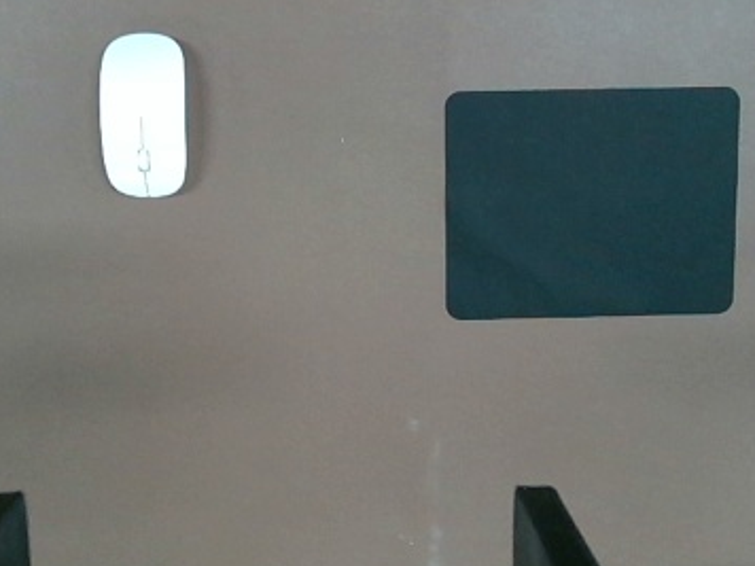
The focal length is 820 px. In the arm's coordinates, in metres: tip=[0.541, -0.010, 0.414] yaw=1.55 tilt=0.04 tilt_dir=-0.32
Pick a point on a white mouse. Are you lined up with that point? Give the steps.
White mouse: at (143, 119)
Going straight down, the gripper lands at: (319, 207)
Offset right in the image ≈ -0.120 m
Offset up in the image ≈ 0.065 m
Image right, in the arm's axes = (cos(yaw), sin(yaw)) = (cos(1.55), sin(1.55)) = (0.021, 1.000)
Image up, in the arm's axes = (-sin(yaw), cos(yaw)) = (-1.000, 0.021)
Move = offset right × image right + offset up × image up = -0.120 × (0.021, 1.000) + 0.065 × (-1.000, 0.021) = (-0.068, -0.119) m
Target = tip + move = (0.541, -0.010) + (-0.068, -0.119) = (0.473, -0.129) m
Length of the move = √((-0.068)² + (-0.119)²) = 0.137 m
Lined up (within 0.02 m)? 0.137 ≥ 0.02, so no
